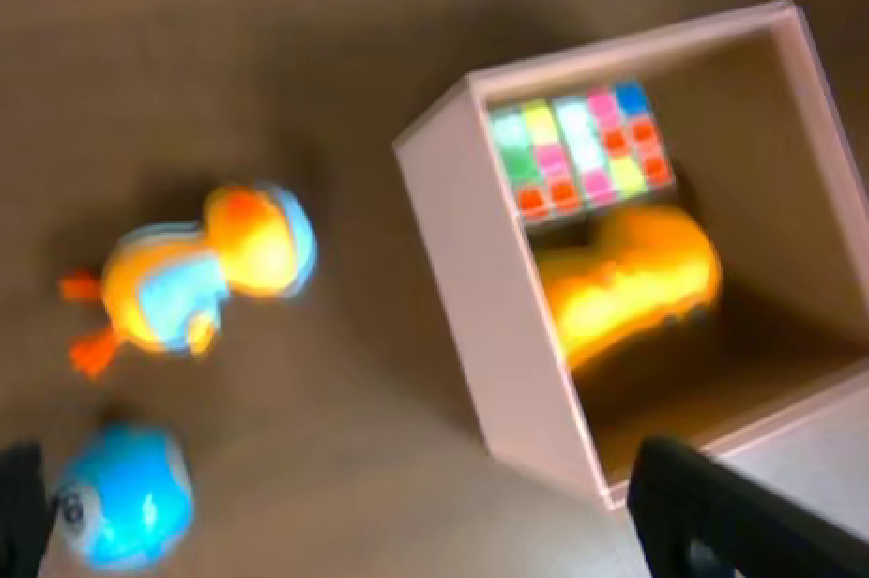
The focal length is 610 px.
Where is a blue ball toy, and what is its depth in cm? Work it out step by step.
Position in the image: (126, 505)
Opposite edges: (59, 498), (192, 498)
Span in the image = 192 − 59 = 133 px
Real span ≈ 5.5 cm
Depth = focal length × real span / span in the image = 610 × 5.5 / 133 = 25.2 cm
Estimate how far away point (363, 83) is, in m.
0.355
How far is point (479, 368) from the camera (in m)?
0.327
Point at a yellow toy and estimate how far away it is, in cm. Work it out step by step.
Position in the image: (631, 282)
Opposite edges: (600, 224), (651, 326)
Span in the image = √((651 − 600)² + (326 − 224)²) = 114 px
Real span ≈ 5.9 cm
Depth = focal length × real span / span in the image = 610 × 5.9 / 114 = 31.6 cm
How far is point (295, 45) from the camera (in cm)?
34.9
